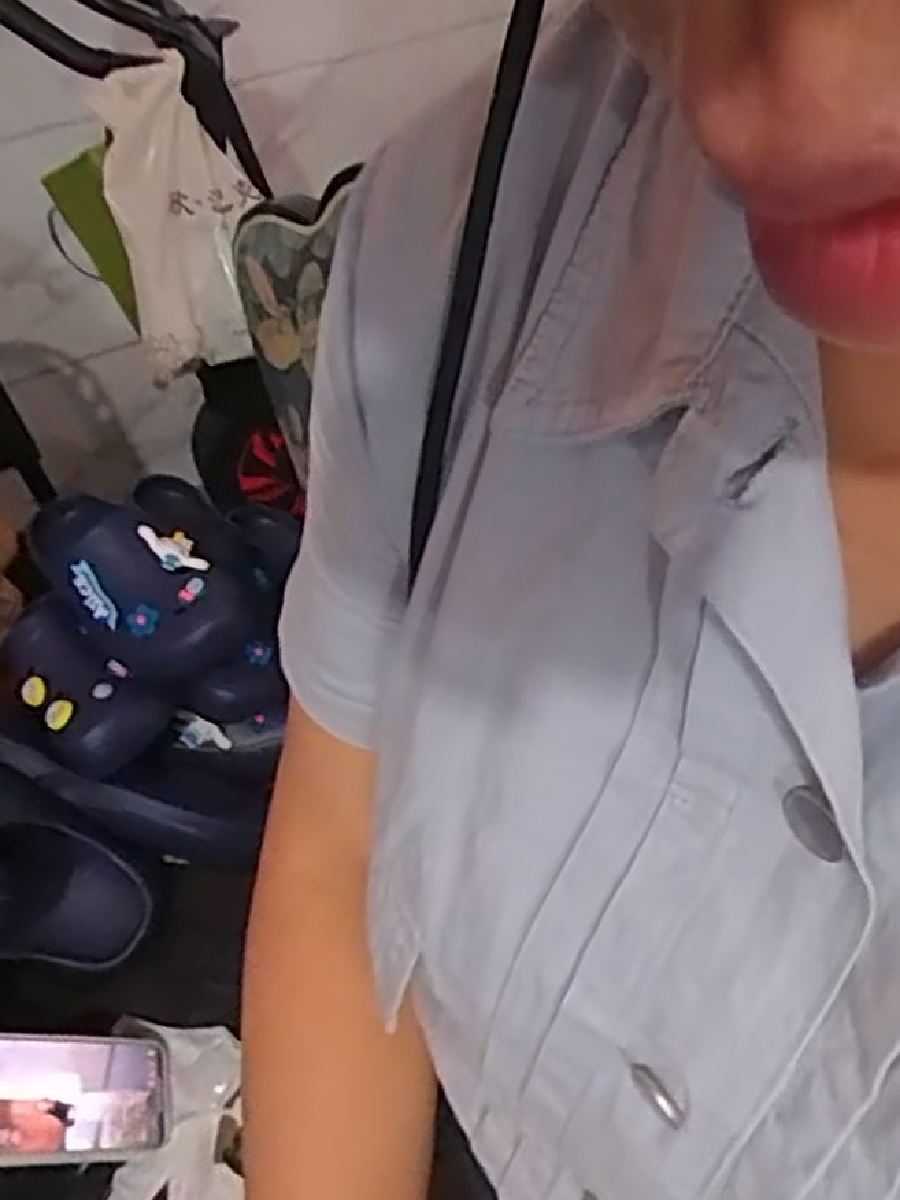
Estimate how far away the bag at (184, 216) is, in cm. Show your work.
Edge pixels: (162, 51), (243, 360)
Real span: about 38.3 cm
Apparent span = sqrt((243 - 162)^2 + (360 - 51)^2) = 319 px
Focal length: about 950 px
Depth = focal length * real span / apparent span = 950 * 38.3 / 319 = 114.1 cm
